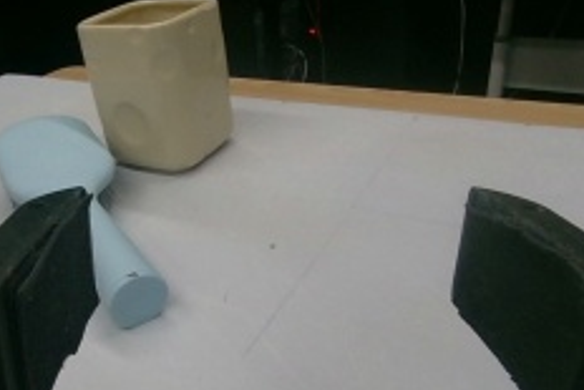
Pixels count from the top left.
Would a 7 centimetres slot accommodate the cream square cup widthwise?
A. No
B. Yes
A.
